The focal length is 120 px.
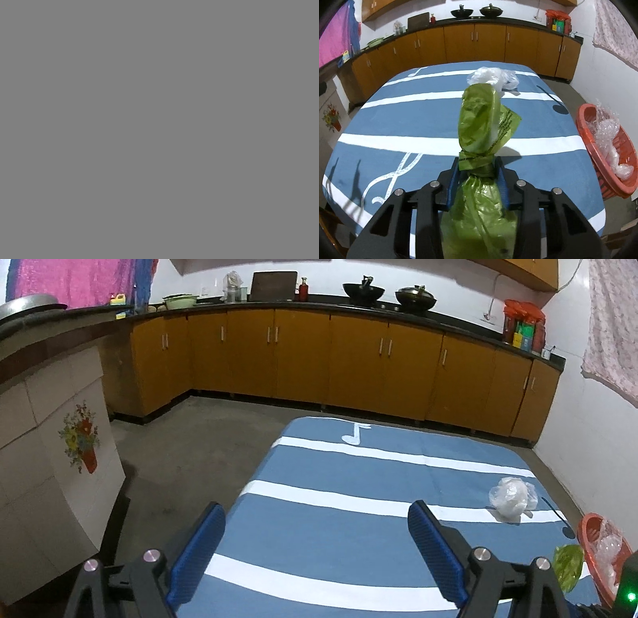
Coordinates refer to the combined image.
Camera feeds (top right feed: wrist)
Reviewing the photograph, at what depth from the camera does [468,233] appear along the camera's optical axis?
2.69 inches

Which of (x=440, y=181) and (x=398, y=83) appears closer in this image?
(x=440, y=181)

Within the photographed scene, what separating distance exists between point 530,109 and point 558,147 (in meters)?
0.089

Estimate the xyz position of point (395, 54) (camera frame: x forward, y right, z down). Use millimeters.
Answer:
(1215, -1187, -1088)

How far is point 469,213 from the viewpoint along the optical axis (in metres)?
0.080

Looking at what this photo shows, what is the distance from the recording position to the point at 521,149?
0.494ft

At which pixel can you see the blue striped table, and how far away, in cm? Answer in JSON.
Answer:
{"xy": [430, 159], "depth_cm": 14.1}

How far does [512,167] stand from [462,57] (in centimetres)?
158.0

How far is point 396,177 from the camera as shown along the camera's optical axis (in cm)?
12.0

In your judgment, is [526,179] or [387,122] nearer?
[526,179]

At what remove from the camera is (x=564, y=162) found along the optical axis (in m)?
0.131

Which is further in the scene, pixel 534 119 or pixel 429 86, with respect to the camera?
pixel 429 86

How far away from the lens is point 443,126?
0.180m

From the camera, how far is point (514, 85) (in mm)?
235

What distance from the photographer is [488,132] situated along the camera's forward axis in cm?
9.2

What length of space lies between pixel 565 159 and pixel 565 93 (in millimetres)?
1618

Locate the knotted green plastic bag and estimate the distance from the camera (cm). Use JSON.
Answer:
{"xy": [478, 165], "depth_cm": 10.0}

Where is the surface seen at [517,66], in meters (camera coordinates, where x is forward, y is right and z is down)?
(0.388, 0.142, -0.233)

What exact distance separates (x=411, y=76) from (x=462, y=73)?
0.627 ft
